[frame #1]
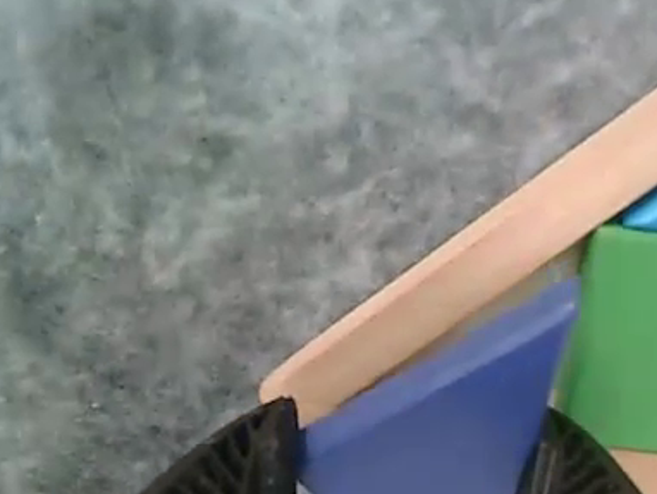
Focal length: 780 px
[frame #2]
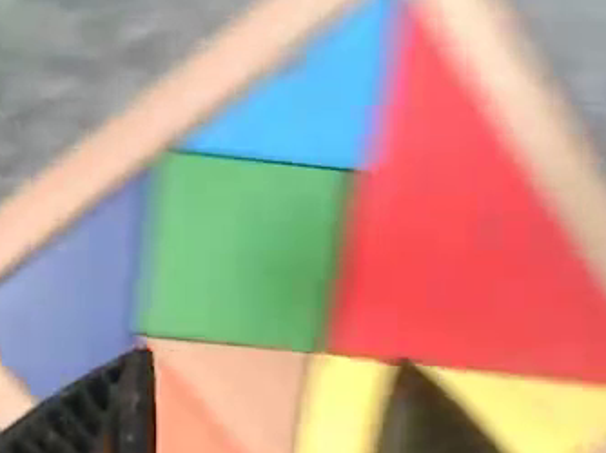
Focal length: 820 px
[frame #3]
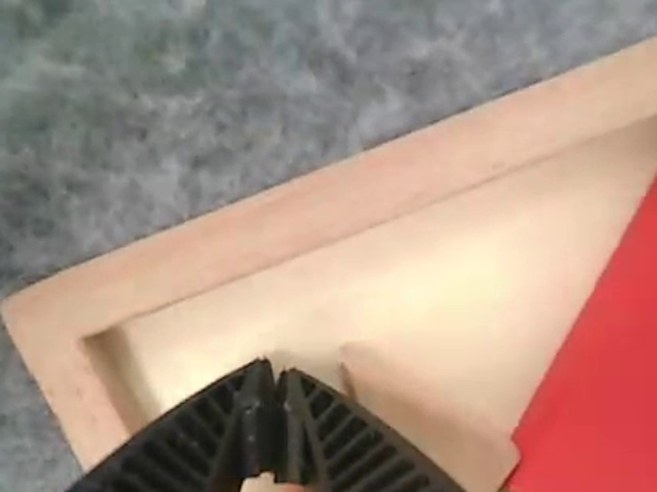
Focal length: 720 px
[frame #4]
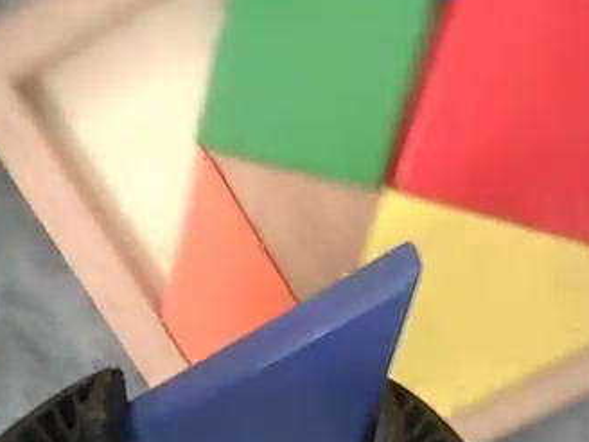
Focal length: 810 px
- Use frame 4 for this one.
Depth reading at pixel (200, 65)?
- 6 inches
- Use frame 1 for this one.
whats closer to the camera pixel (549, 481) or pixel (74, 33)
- Pixel (549, 481)
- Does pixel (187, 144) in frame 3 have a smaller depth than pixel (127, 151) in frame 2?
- Yes
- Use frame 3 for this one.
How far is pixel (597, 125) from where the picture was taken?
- 5 inches
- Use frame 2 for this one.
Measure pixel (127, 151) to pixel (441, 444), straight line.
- 3 inches
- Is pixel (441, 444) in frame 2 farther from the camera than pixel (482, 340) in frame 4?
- No
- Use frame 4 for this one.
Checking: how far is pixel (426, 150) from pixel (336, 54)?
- 1 inch
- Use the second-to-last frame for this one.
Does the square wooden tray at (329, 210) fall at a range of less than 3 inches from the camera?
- No
